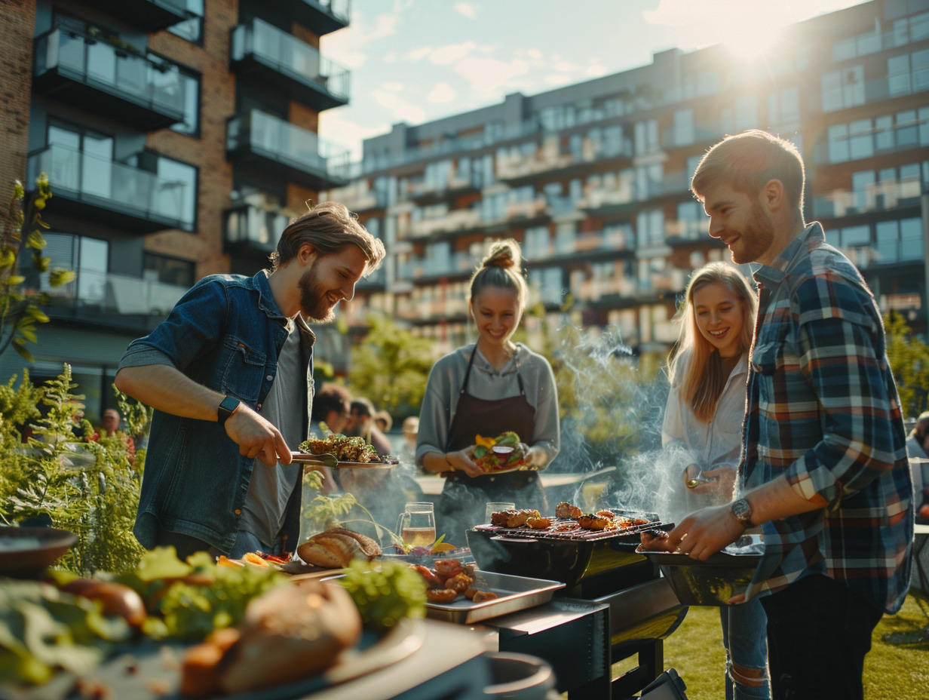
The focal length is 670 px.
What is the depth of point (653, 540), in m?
1.951
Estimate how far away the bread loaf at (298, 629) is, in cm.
92.2
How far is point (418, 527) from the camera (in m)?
2.678
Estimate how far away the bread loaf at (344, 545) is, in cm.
210.0
